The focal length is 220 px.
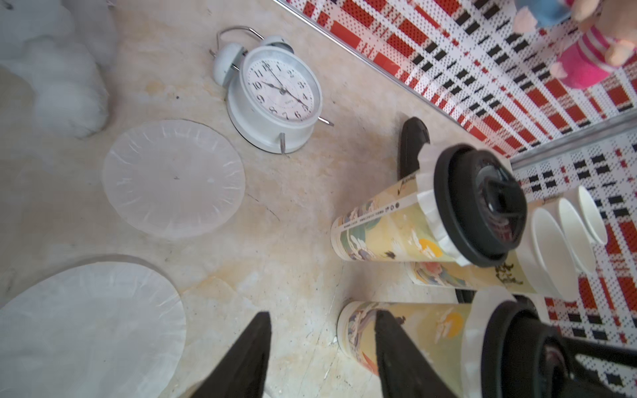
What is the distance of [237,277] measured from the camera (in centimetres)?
23.1

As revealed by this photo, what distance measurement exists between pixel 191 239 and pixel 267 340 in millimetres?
168

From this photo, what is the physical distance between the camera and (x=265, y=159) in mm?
284

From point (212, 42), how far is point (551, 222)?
457 mm

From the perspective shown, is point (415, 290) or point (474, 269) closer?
point (474, 269)

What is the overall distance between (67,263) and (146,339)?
0.270 feet

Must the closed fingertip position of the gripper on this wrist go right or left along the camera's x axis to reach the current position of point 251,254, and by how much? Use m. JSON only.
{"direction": "left", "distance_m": 0.077}

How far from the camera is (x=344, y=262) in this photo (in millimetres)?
299

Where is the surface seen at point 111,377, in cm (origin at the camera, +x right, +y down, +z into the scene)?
(-15.9, 12.8, 16.9)

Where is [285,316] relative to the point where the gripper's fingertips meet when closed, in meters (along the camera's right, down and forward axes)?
(-0.039, 0.072, 0.148)

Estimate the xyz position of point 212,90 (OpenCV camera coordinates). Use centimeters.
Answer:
(-13.4, -12.2, 27.4)

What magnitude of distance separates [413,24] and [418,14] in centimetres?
1.8

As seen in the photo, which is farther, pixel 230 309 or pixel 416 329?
pixel 230 309

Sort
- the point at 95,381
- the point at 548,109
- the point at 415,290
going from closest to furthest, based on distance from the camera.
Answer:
the point at 95,381, the point at 415,290, the point at 548,109

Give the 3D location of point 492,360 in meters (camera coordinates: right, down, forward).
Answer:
(0.094, 0.085, 0.123)

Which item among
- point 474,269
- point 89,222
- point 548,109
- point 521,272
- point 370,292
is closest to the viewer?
point 89,222

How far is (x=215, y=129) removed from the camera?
263mm

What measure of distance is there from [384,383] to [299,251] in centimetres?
19.4

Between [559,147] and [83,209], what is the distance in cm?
101.4

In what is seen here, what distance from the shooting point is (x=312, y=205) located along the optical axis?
0.983 ft

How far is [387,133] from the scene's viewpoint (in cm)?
42.7

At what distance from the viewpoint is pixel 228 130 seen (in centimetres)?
27.0

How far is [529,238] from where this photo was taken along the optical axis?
0.712 ft

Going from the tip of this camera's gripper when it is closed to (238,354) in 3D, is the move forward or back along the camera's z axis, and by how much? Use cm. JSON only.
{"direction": "back", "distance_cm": 2.6}

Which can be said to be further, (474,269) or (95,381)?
(474,269)

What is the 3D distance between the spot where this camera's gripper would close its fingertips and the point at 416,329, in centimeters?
11.6

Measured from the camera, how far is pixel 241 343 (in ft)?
0.244
